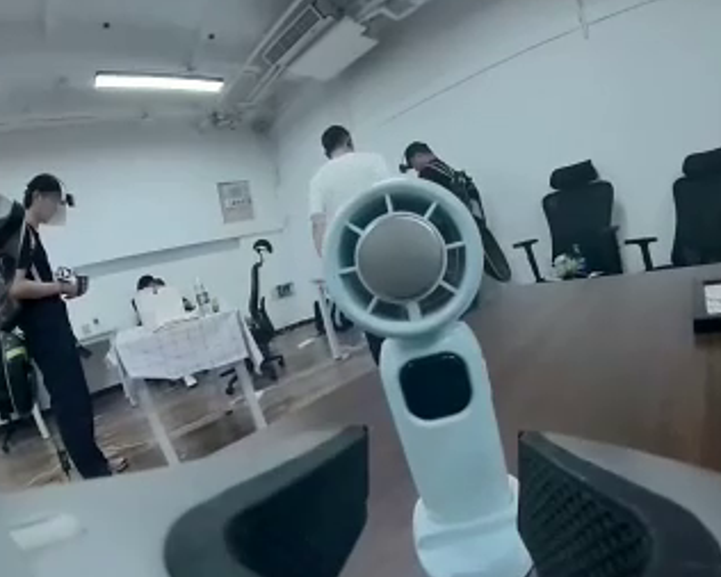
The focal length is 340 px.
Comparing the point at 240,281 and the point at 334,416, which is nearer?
the point at 334,416

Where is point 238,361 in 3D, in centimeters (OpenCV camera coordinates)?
(-64.9, 38.4, 184.0)

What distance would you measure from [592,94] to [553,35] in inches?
21.99

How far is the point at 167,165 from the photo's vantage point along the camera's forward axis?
4.17 m

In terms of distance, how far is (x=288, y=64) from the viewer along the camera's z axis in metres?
3.11

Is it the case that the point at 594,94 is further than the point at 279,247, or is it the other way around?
the point at 279,247

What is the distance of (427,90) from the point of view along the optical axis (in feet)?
9.19

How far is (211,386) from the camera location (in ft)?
10.36

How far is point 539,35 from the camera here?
75.09 inches

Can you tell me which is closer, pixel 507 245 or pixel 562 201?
pixel 562 201

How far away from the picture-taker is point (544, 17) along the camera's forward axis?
1834 mm

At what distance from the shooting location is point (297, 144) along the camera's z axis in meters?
4.56

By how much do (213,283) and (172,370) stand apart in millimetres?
3235

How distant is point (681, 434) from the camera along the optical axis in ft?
0.50

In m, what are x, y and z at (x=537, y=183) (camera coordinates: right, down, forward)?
(1.300, -0.789, 2.260)

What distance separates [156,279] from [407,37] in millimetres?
3643

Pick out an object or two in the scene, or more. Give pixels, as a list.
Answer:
- fan [439,397]

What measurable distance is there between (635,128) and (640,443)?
241.3 centimetres
